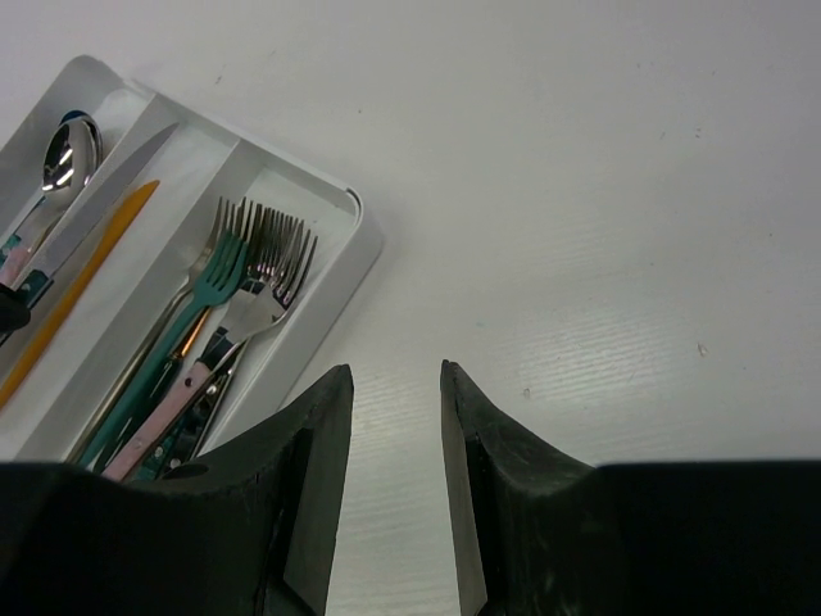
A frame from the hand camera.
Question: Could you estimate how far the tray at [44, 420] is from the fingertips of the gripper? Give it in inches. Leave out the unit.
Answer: 10.1

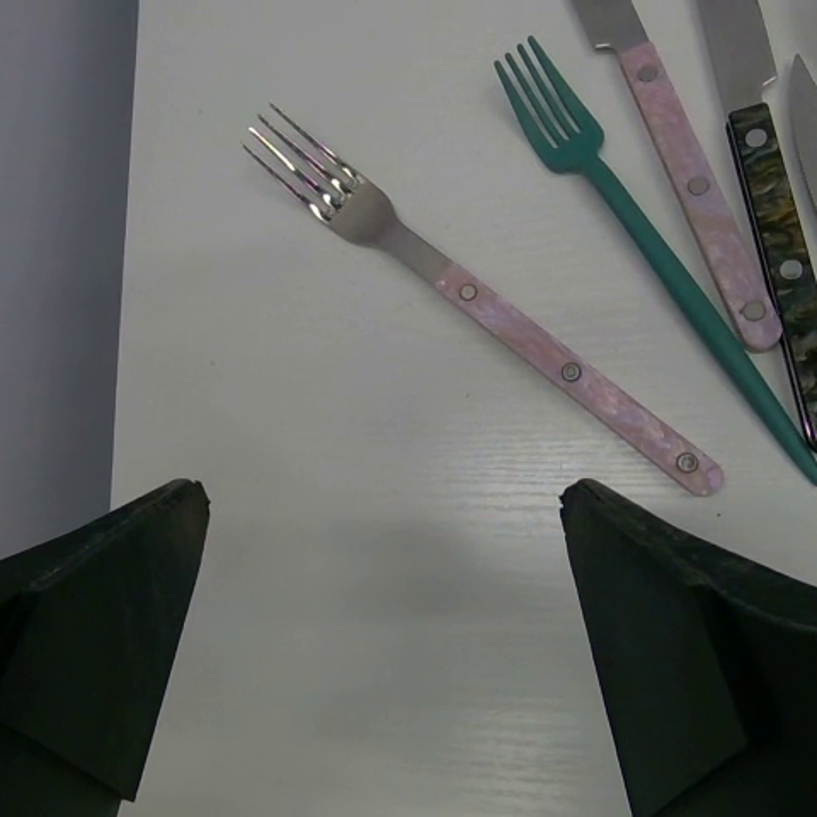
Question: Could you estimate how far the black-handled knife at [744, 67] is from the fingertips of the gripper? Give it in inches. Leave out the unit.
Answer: 7.6

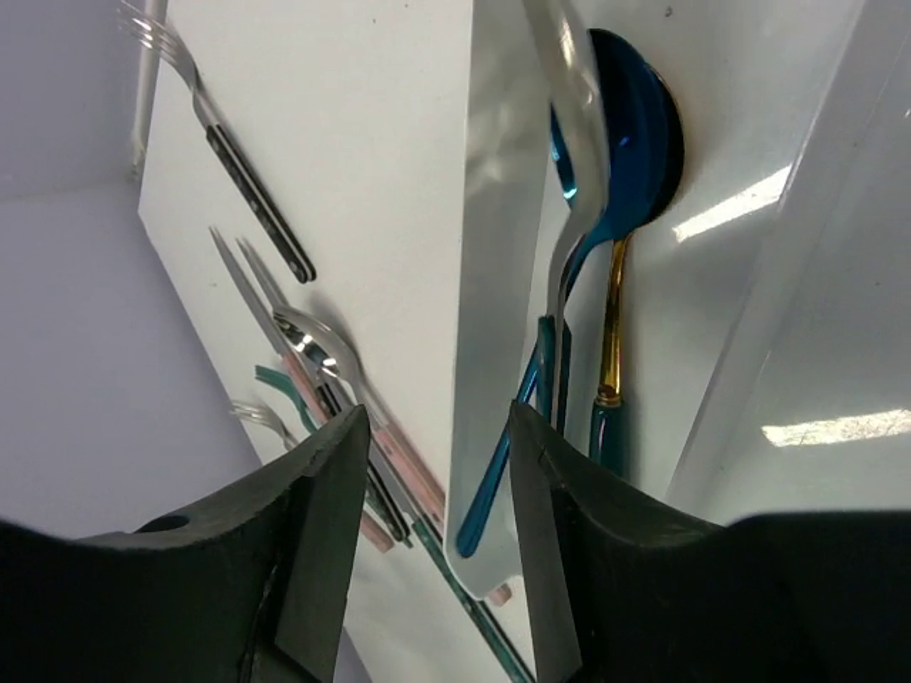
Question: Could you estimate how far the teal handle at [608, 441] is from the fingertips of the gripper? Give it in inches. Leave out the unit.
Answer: 2.6

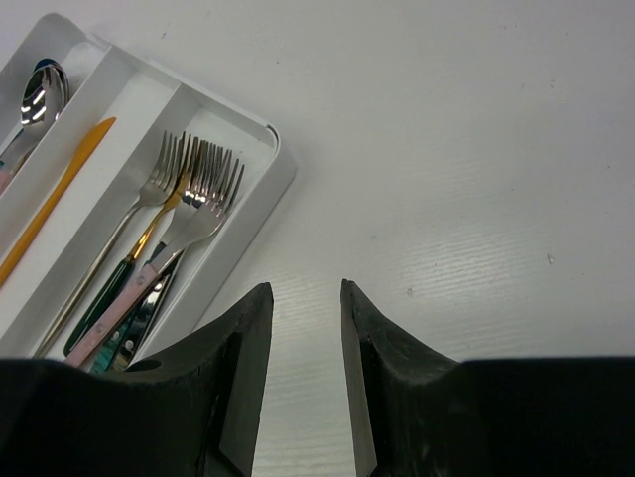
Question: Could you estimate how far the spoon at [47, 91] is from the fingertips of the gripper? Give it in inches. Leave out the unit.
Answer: 12.6

